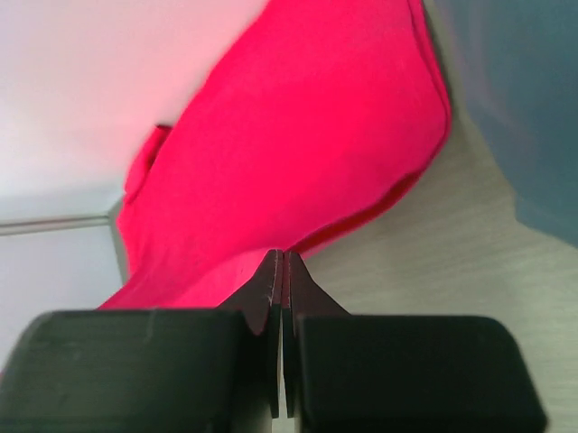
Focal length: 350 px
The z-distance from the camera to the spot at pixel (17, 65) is 36.6cm.
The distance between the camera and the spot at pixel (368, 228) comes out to 33.8cm.
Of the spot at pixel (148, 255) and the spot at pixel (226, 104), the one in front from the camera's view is the spot at pixel (226, 104).
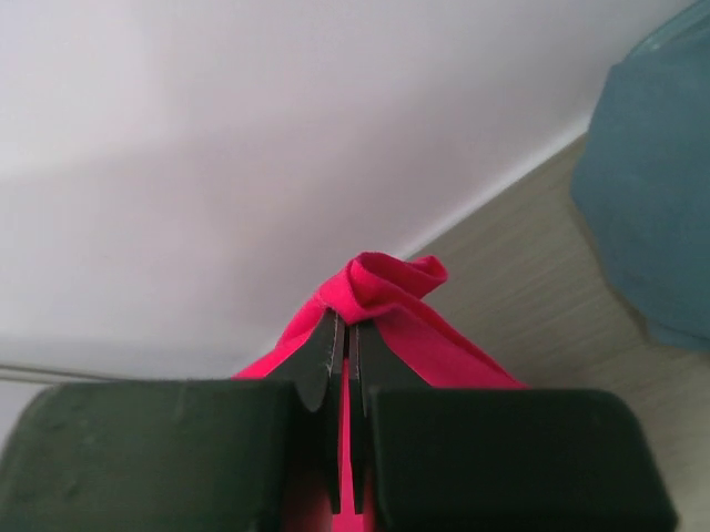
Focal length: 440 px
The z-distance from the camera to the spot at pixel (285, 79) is 44.1cm.
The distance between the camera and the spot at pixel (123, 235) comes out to 58.5cm.
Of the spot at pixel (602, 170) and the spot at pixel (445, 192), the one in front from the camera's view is the spot at pixel (602, 170).
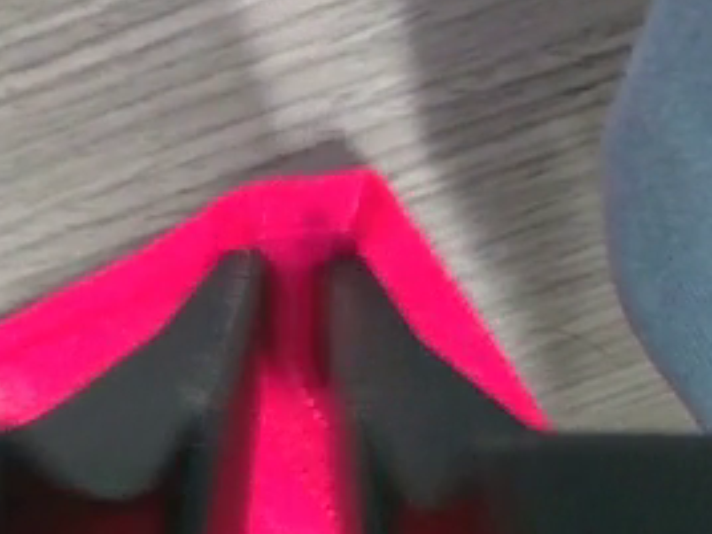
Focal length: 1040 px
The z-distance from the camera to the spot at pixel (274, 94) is 14.6cm.
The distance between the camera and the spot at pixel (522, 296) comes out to 15.7cm.
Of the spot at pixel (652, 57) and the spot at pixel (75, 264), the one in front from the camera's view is the spot at pixel (652, 57).
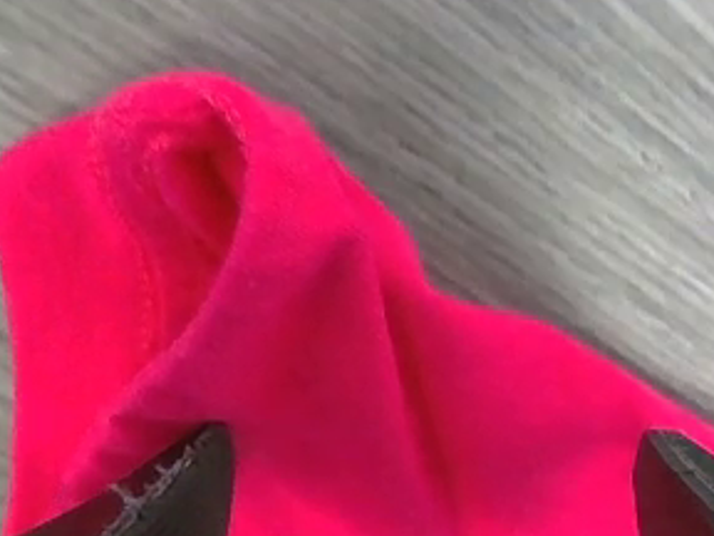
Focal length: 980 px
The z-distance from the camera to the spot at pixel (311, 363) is 14.6cm.
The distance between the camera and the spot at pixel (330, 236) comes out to 13.8cm.
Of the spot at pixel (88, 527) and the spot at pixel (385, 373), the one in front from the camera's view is the spot at pixel (88, 527).
